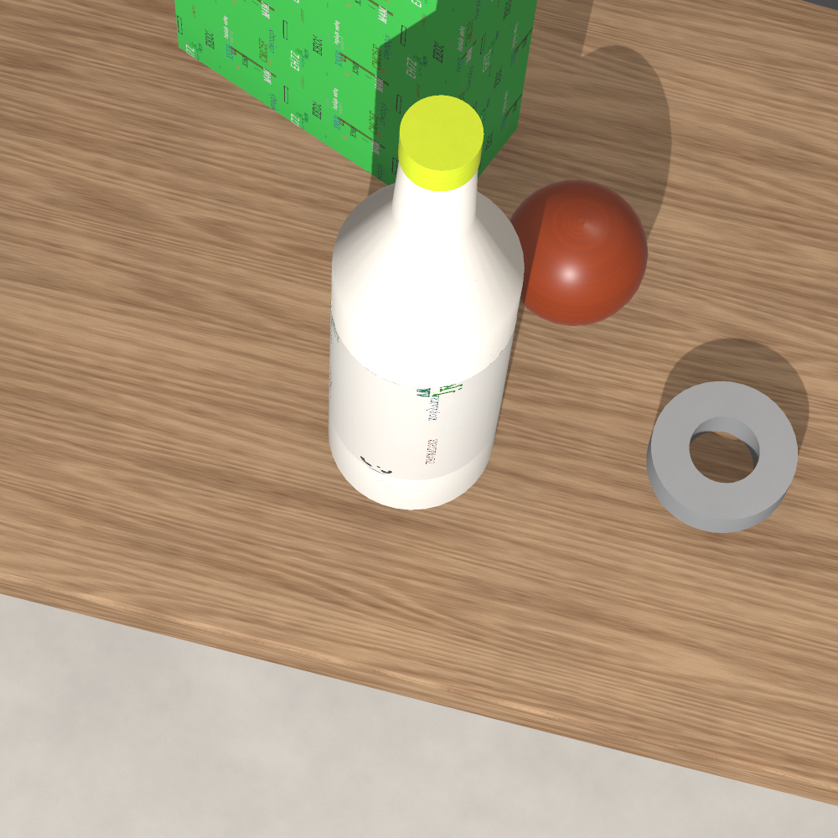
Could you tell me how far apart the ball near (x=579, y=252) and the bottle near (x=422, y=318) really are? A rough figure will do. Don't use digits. eighteen centimetres
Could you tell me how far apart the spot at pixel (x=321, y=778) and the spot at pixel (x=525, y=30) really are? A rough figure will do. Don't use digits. eighty-one centimetres
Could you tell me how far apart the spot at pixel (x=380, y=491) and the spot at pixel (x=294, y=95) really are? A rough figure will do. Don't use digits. twenty centimetres
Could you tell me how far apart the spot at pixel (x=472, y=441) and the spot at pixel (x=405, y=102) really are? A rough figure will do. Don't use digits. fifteen centimetres
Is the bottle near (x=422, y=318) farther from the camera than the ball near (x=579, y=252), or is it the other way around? the ball
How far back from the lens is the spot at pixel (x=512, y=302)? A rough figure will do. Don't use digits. one hundred eight centimetres
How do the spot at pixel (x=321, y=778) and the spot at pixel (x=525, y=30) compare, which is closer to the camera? the spot at pixel (x=525, y=30)
